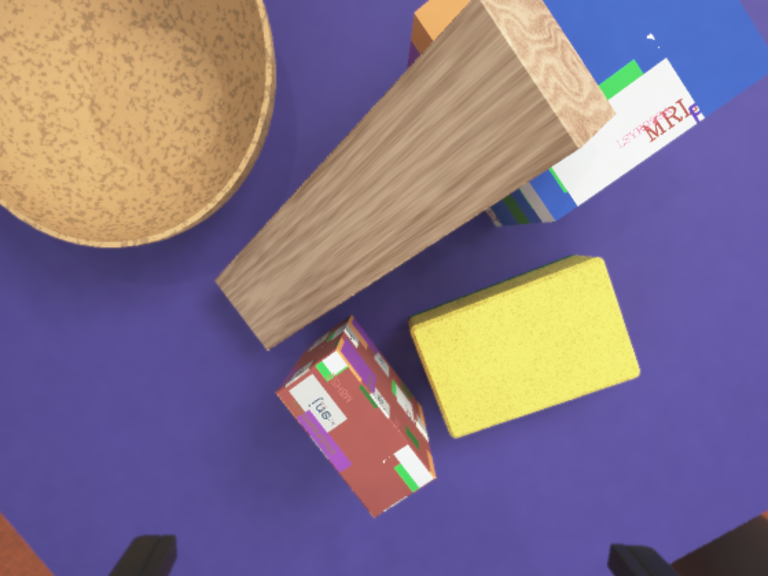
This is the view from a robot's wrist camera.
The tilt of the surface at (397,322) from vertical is 90 degrees.
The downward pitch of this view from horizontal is 84 degrees.
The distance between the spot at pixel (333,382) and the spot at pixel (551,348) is 12.4 centimetres.
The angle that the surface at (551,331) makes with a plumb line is 90 degrees.
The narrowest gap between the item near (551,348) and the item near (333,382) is 1.1 centimetres.
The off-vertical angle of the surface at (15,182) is 16 degrees.
